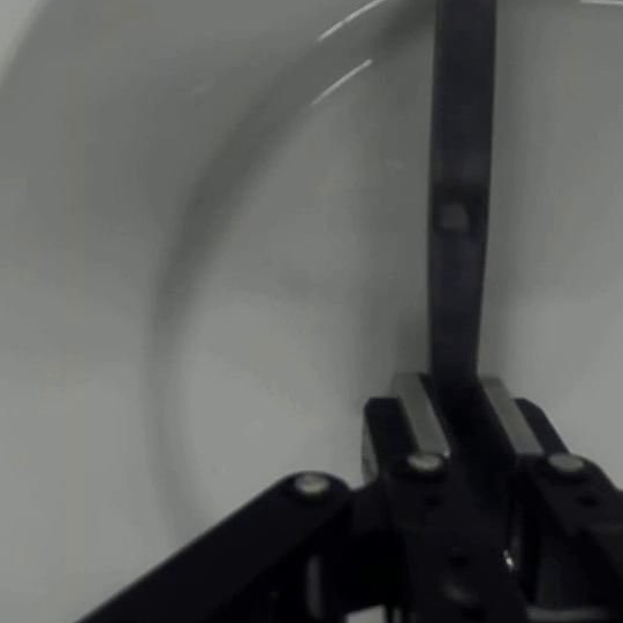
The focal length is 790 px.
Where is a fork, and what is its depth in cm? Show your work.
Pixel: (462, 128)
Edge pixels: (430, 171), (489, 173)
Span in the image = sqrt((489 - 430)^2 + (173 - 171)^2) = 59 px
True span ≈ 1.1 cm
Distance = focal length * true span / span in the image = 790 * 1.1 / 59 = 14.7 cm
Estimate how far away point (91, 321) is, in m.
0.158
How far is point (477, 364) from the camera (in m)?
0.161
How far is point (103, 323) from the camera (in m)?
0.159
